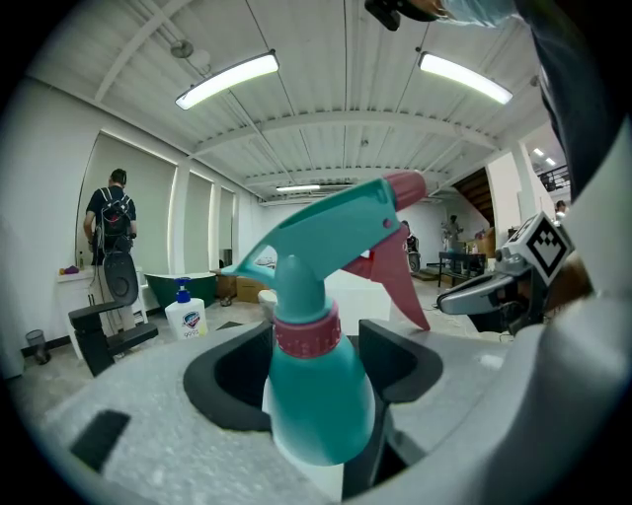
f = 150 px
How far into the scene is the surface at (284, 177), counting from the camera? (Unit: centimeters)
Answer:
~358.7 centimeters
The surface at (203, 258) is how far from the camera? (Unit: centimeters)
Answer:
~282.6 centimeters
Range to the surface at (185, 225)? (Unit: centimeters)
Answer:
~231.0 centimeters
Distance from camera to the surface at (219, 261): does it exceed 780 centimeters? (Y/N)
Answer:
N
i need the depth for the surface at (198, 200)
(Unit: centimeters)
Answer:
~261.4 centimeters
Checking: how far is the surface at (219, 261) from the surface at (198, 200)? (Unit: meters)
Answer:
~1.487 meters
